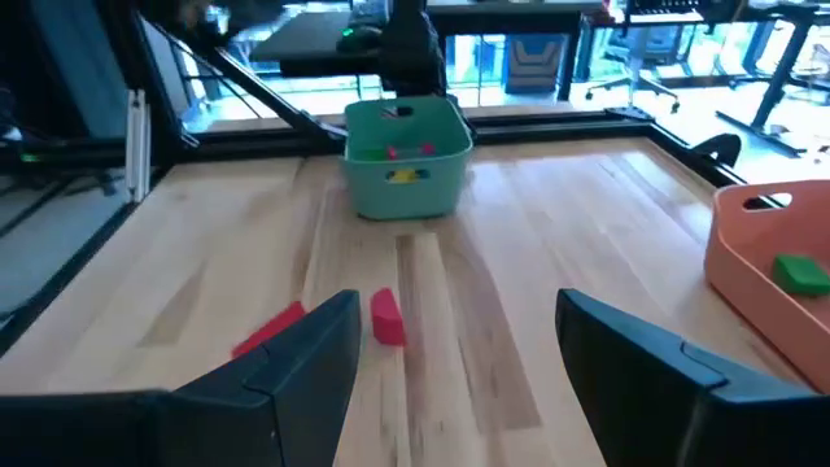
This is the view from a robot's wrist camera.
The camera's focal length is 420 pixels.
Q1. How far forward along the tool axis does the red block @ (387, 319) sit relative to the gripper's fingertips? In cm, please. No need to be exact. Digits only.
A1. 18

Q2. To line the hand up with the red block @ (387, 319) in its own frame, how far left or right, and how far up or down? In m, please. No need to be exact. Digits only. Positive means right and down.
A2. [-0.04, 0.12]

